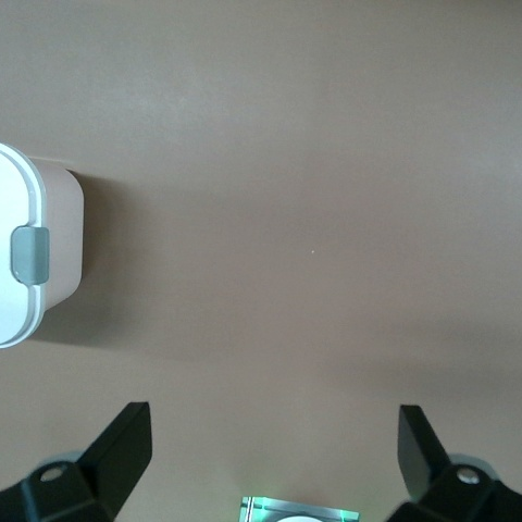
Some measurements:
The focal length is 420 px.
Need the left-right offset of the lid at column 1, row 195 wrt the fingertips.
Left 31.6 cm
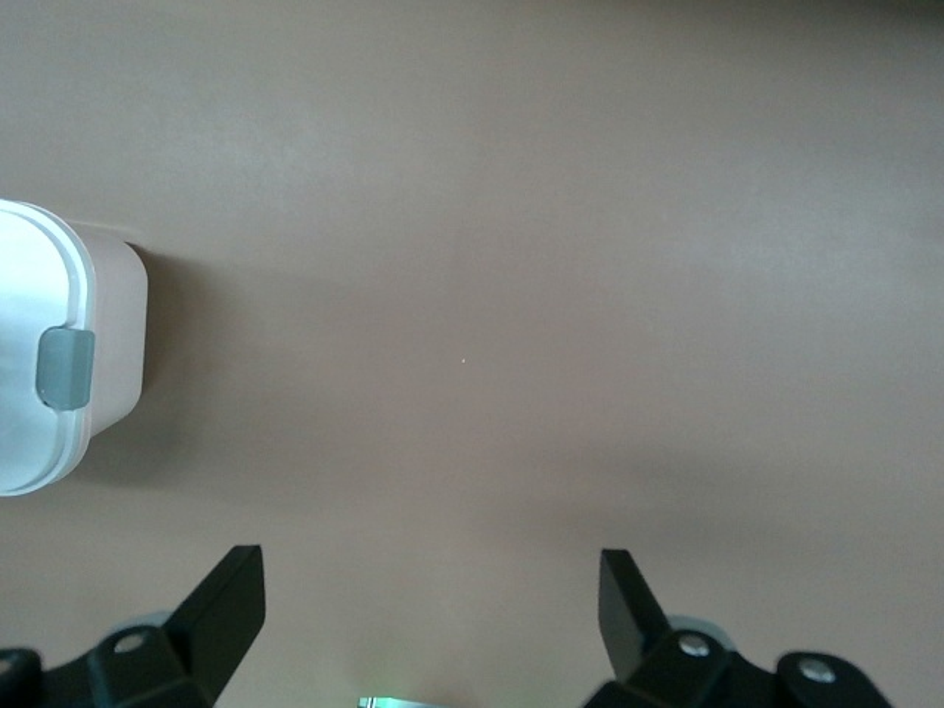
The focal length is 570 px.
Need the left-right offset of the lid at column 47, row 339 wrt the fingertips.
Left 32.1 cm
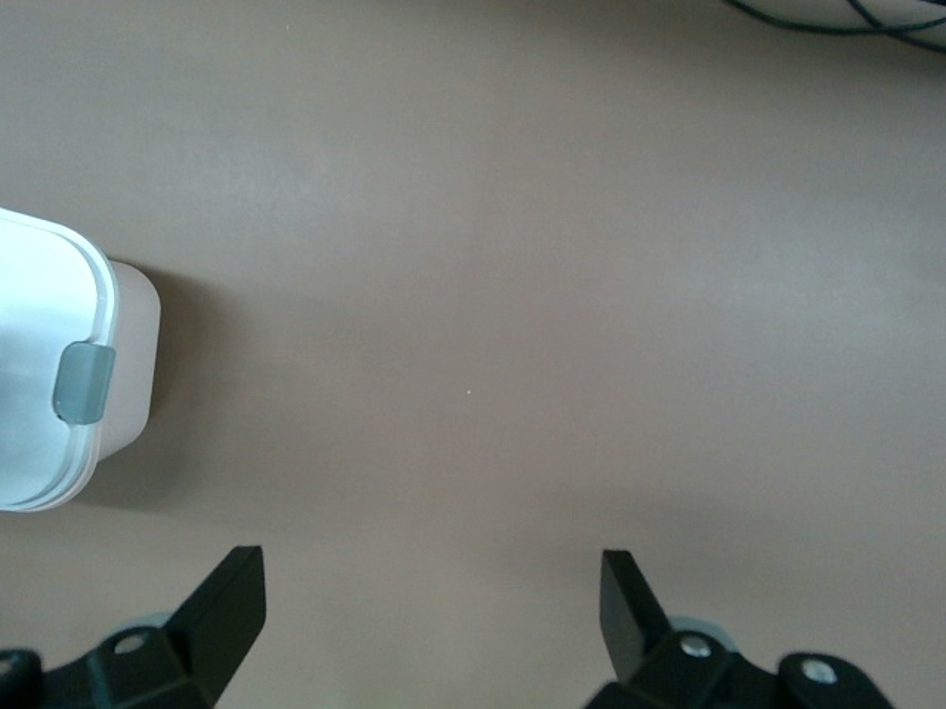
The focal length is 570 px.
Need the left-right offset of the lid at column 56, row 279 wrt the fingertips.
Left 31.7 cm
